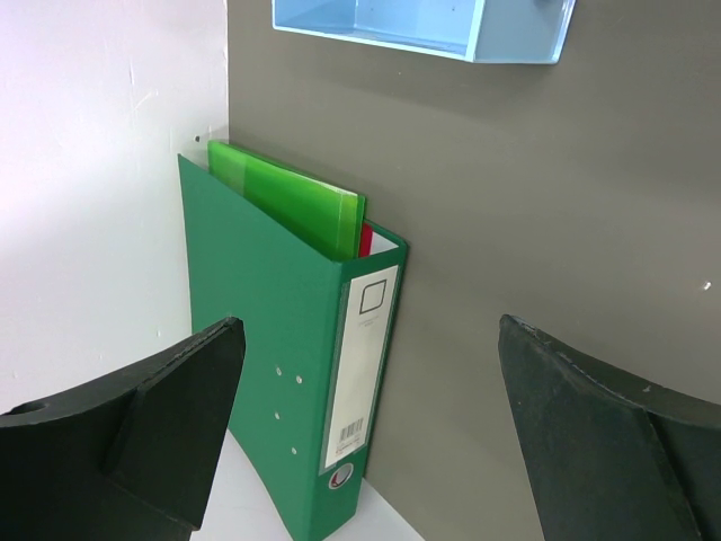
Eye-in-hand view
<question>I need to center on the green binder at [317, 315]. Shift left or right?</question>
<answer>left</answer>
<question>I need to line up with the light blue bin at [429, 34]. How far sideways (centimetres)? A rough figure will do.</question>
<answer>right 4 cm</answer>
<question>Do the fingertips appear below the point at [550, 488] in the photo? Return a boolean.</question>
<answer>false</answer>
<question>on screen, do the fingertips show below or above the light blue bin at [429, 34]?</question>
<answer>below</answer>
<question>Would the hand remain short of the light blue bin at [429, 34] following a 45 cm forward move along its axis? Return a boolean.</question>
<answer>false</answer>
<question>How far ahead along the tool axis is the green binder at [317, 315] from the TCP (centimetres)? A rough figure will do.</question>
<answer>10 cm</answer>
